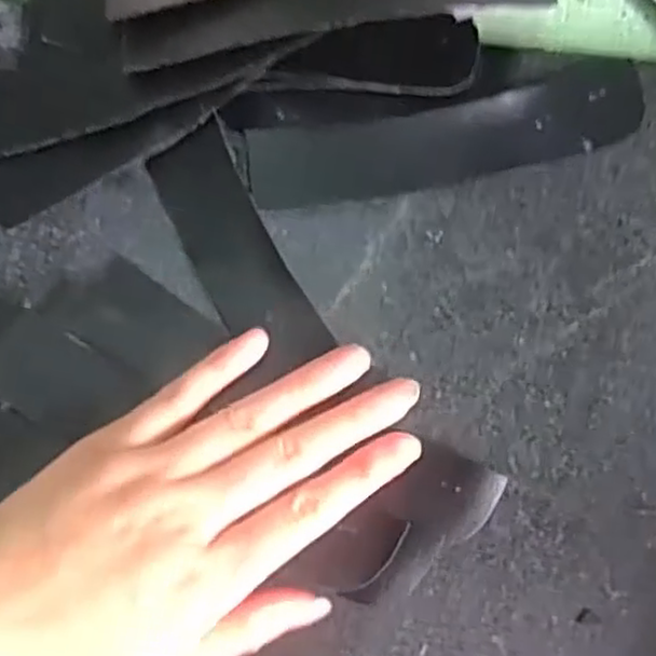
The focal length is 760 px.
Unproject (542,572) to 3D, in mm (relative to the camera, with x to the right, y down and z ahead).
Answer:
(82, 94, 283)

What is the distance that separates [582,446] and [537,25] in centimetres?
19.1

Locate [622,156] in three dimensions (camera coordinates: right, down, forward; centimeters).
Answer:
(12.0, -6.9, 31.4)

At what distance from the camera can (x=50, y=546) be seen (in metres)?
0.242

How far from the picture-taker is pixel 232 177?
303mm

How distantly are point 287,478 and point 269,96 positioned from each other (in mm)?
150

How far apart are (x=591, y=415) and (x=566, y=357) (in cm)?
2.5

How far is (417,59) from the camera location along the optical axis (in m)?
0.316

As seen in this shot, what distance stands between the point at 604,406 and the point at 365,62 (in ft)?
0.548

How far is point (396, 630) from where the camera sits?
0.277m

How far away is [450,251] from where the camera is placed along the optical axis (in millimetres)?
305

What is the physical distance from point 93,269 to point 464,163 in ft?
0.500

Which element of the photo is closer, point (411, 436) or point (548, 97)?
point (411, 436)

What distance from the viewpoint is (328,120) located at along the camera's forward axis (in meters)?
0.310

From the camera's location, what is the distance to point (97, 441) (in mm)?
266

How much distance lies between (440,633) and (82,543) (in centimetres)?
13.4

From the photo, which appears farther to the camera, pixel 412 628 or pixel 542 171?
pixel 542 171

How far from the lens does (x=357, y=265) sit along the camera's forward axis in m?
0.302

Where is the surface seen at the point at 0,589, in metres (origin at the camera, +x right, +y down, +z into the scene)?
(-0.100, 0.081, 0.232)

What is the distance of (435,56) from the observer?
0.317 m
